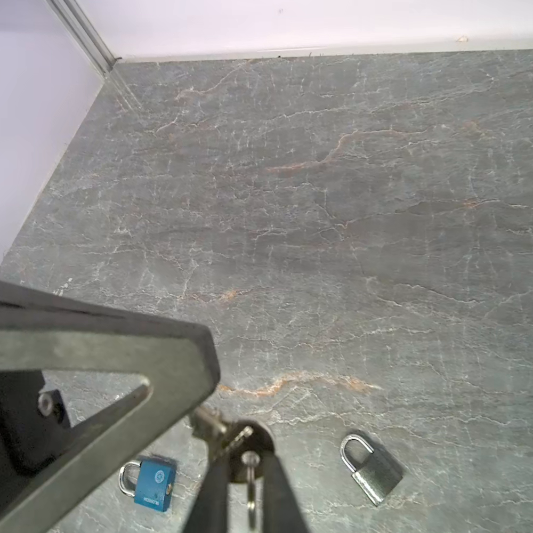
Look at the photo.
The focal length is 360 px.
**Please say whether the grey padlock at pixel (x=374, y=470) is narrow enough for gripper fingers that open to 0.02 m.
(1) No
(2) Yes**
(1)

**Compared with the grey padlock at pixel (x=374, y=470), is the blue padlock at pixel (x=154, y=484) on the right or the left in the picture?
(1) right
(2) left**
(2)

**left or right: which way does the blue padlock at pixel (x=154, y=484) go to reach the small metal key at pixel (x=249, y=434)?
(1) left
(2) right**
(2)

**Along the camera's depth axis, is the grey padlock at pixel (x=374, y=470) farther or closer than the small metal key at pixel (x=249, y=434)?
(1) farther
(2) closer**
(1)

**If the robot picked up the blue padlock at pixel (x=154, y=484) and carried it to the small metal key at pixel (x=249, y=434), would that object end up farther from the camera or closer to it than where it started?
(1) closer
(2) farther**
(1)

